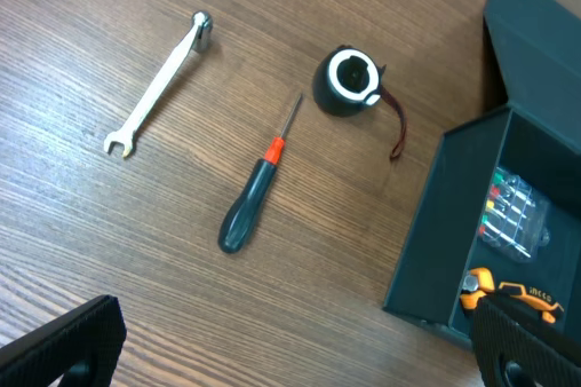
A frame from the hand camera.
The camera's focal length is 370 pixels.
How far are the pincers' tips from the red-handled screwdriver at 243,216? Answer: 19.0 centimetres
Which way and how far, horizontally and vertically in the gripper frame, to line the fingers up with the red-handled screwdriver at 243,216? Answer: left: 4.2 centimetres; down: 7.5 centimetres
